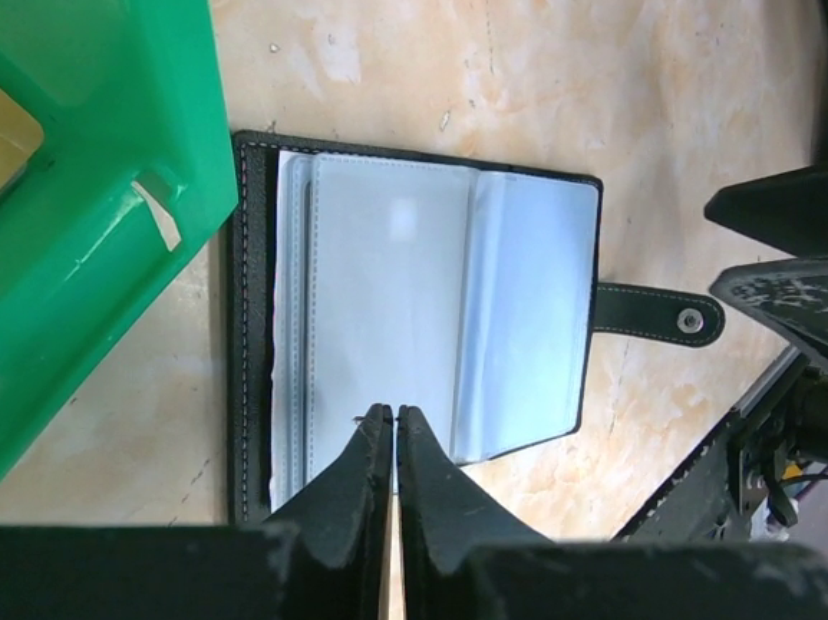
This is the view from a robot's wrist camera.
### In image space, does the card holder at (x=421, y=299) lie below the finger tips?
no

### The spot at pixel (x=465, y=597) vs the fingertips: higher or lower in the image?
lower

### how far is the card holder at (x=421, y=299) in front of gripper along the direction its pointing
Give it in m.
0.044

